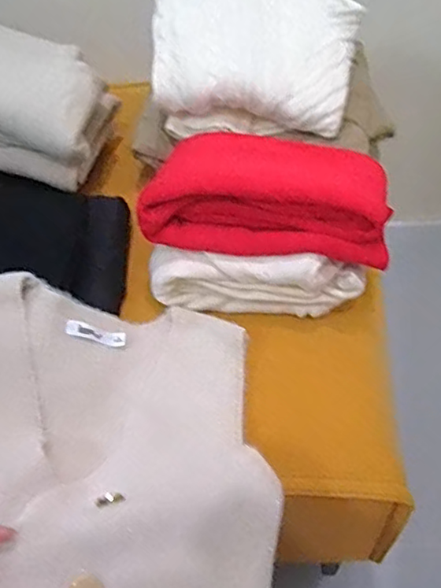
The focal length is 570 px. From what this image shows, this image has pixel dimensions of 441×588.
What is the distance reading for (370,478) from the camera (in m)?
0.533

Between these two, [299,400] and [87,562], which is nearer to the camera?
[87,562]

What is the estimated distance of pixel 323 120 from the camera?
2.299ft

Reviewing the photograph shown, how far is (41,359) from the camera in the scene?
1.847 ft

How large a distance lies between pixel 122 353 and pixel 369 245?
0.889 ft

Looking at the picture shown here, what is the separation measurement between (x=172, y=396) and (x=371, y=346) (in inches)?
8.90

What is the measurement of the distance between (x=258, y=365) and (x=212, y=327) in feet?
0.215

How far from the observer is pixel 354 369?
0.613m

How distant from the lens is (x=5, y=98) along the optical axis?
68.6 centimetres

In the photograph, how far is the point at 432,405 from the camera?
1.138 m

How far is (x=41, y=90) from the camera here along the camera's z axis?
2.301 feet

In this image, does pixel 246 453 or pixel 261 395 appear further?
pixel 261 395

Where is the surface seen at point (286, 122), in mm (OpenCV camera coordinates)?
(75, -191, 705)

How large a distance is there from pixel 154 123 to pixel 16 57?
17.7 centimetres

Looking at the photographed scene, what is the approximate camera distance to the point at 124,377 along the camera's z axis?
22.93 inches

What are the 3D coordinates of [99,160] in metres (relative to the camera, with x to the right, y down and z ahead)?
(-0.165, -0.175, 0.822)

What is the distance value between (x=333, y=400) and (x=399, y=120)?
2.603ft

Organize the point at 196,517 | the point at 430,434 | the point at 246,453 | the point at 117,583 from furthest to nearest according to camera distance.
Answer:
1. the point at 430,434
2. the point at 246,453
3. the point at 196,517
4. the point at 117,583

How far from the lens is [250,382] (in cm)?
60.0

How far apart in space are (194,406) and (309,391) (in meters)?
0.127

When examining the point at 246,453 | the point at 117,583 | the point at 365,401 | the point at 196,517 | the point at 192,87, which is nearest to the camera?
the point at 117,583

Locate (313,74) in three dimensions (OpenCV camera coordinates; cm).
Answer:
(10.4, -23.9, 69.7)

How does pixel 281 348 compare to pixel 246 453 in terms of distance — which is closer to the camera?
pixel 246 453
